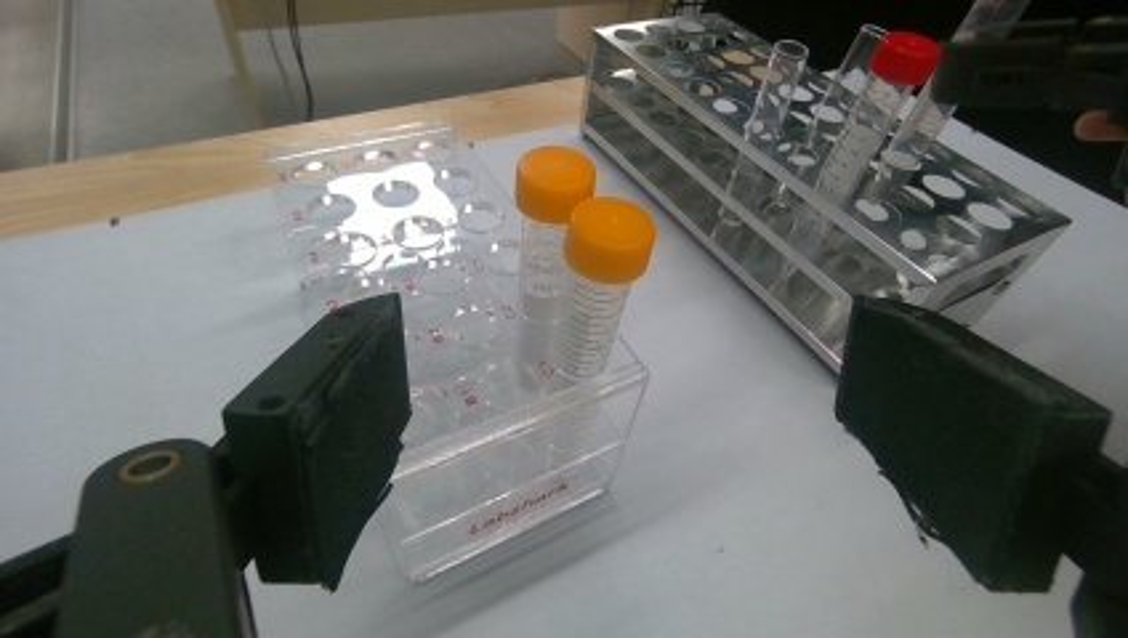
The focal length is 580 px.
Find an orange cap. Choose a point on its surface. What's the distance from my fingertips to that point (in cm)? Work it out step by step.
Where the fingertips would meet: pixel (615, 329), depth ≈ 11.2 cm
Orange cap: pixel (554, 166), depth ≈ 14.8 cm
Forward = object depth − fingertip depth = 14.8 − 11.2 = 3.6 cm
Right of the fingertips ≈ -1.2 cm
Down from the fingertips ≈ -4.1 cm
Distance = √(forward² + right² + down²) = √(3.6² + (-1.2)² + (-4.1)²) = 5.6 cm
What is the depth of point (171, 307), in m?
0.259
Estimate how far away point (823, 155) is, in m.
0.268
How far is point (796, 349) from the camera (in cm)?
28.2
